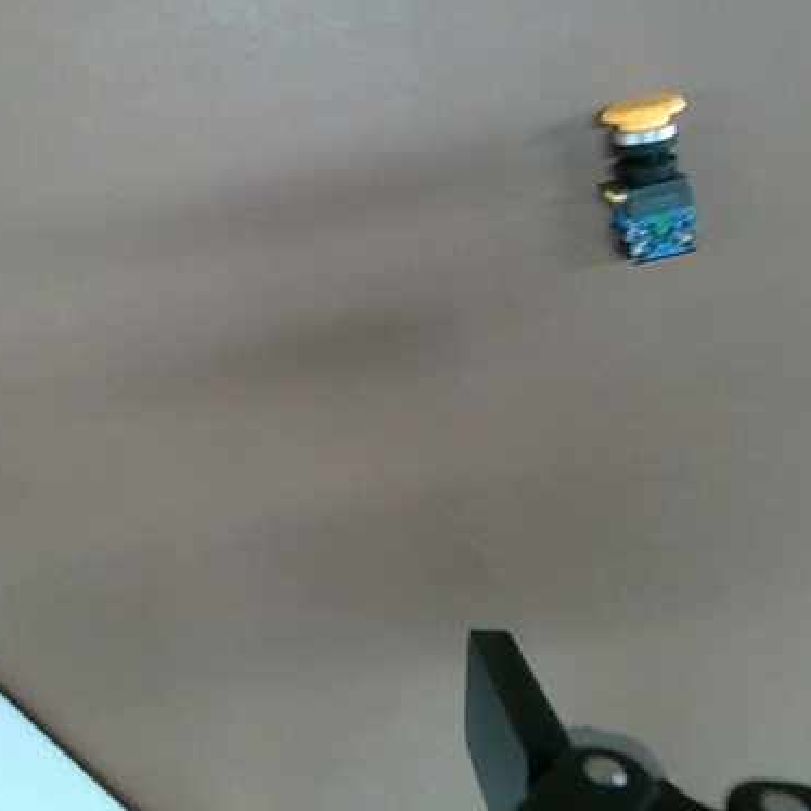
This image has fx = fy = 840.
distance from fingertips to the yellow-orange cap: 35.3 cm
